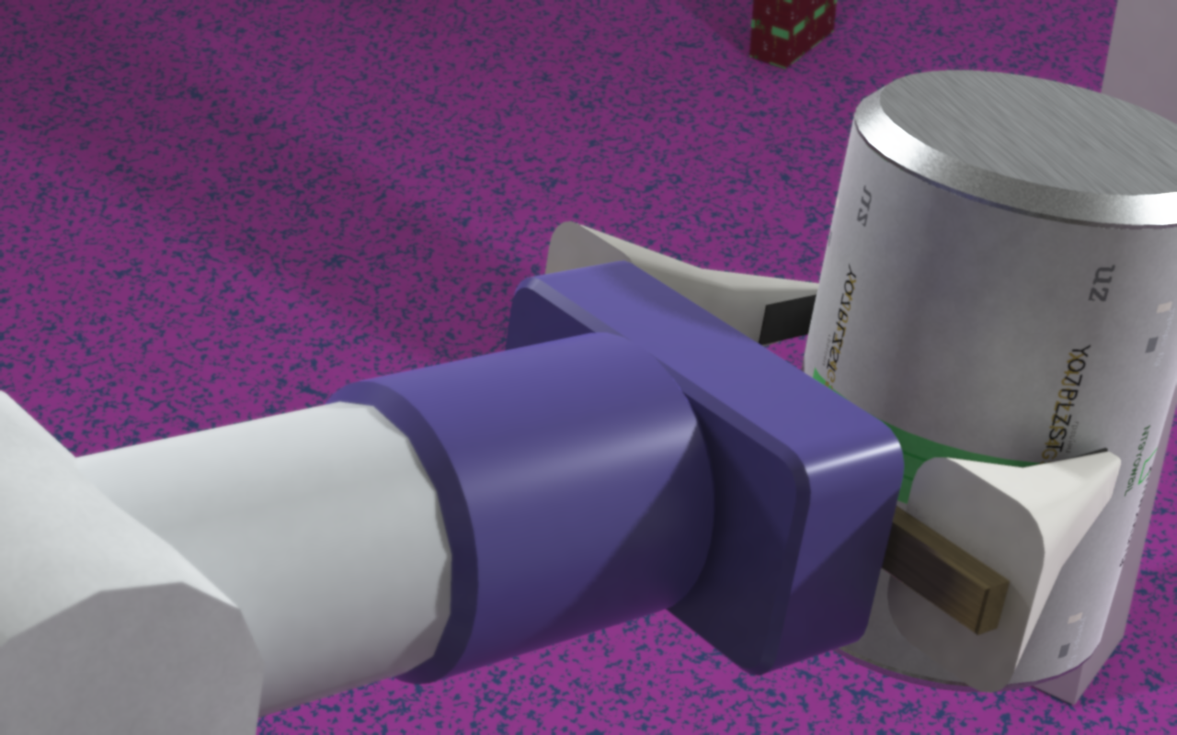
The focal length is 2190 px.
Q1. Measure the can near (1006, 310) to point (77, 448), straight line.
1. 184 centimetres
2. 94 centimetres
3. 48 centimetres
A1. 1. 184 centimetres

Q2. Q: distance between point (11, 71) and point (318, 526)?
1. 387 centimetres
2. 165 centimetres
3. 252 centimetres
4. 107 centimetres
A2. 3. 252 centimetres

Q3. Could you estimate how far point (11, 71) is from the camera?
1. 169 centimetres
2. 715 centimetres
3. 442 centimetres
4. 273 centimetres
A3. 4. 273 centimetres

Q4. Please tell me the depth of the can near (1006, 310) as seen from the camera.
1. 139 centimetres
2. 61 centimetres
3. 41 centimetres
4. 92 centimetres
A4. 3. 41 centimetres

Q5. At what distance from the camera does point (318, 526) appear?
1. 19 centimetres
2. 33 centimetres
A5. 2. 33 centimetres

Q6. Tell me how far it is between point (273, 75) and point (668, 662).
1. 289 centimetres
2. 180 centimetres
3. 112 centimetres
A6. 3. 112 centimetres

